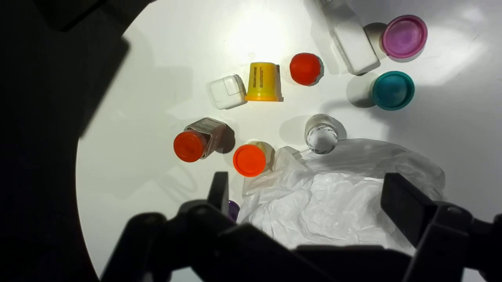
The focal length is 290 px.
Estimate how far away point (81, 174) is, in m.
0.587
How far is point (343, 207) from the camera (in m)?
0.466
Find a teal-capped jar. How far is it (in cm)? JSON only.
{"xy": [393, 91], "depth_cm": 37.6}
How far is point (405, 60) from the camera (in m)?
0.410
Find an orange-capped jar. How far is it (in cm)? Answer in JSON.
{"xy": [249, 160], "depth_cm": 44.3}
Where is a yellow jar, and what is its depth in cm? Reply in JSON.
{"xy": [263, 81], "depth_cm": 41.7}
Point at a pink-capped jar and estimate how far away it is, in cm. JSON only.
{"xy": [404, 35], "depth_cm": 35.8}
